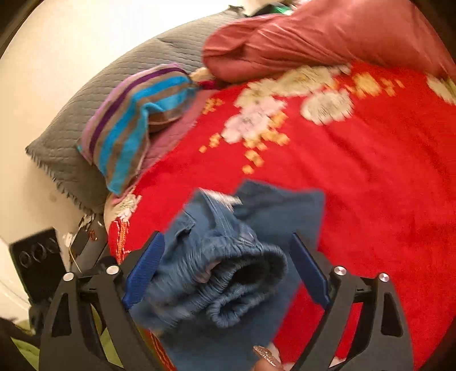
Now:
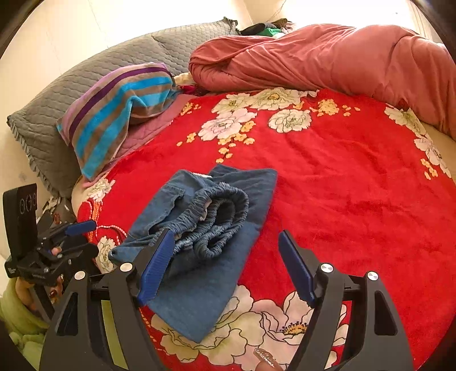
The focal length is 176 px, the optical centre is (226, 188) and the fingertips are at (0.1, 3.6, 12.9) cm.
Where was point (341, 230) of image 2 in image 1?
[402, 270]
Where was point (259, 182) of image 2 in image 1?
[302, 213]
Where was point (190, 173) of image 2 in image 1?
[206, 198]
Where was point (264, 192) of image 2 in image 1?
[308, 227]
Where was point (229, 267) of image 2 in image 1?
[262, 327]
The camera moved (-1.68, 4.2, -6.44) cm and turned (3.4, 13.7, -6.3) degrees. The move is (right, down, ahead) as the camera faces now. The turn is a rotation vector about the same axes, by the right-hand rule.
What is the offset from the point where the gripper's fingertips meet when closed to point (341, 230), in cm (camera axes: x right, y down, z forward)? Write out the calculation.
Same point in image 1: (402, 270)
Lens distortion: too large to triangulate
Estimated depth: about 16.9 cm
Right of the camera: about 13.4 cm
Down from the camera: about 4.9 cm
From the fingertips = (right, down, depth) - fingertips = (13.4, 4.9, 16.9) - (0.1, 3.6, 12.9) = (13.3, 1.3, 4.0) cm
Between the fingers? no
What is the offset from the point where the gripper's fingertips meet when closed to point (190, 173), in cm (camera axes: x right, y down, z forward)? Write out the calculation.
Same point in image 1: (206, 198)
Lens distortion: small
With the camera's turn undone = (206, 198) rotated by (-3.4, -13.7, 6.3) degrees = (159, 205)
Parallax in y = 205 - 173 = 32 px
Pixels from centre = 205 - 188 = 17 px
Depth = (focal length * move down - pixels from centre * move ahead) / parallax = (176 * 4.2 - 17 * (-6.44)) / 32 = (739.2 - (-109.48)) / 32 = 848.68 / 32 = 26.5 cm
Right of the camera = (x - centre x) * depth / focal length = (190 - 226) * 26.5 / 176 = -5.4 cm
Down from the camera = (y - centre y) * depth / focal length = (173 - 188) * 26.5 / 176 = -2.3 cm
From the fingertips = (right, down, depth) - fingertips = (-5.4, -2.3, 26.5) - (0.1, 3.6, 12.9) = (-5.5, -5.9, 13.6) cm
Between the fingers? no
